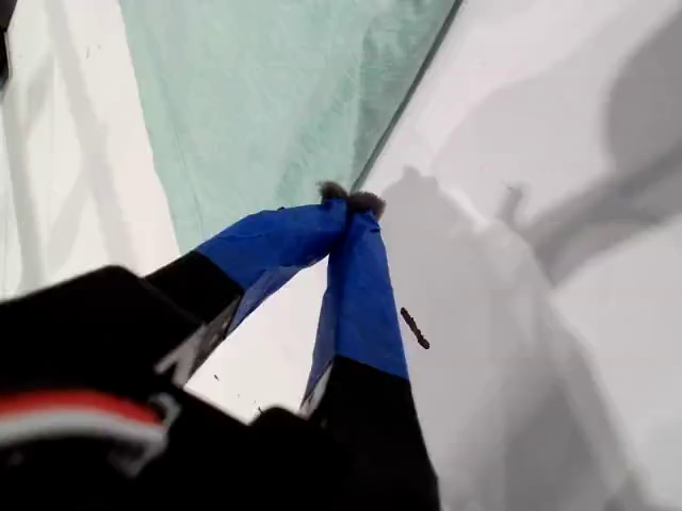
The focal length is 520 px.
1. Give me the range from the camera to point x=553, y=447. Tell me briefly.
Maybe 15 centimetres.
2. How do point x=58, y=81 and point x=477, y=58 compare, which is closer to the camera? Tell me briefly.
Point x=477, y=58, by the look of it.
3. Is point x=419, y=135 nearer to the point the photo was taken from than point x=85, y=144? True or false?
true
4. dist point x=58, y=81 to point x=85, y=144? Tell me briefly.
Best guess: 8 centimetres.
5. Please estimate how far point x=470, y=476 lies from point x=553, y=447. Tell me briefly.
3 centimetres or so.
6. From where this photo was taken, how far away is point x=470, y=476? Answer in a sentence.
I'd say 17 centimetres.
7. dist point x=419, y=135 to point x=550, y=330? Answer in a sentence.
I'd say 7 centimetres.
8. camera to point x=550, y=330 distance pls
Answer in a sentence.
That's 14 centimetres.
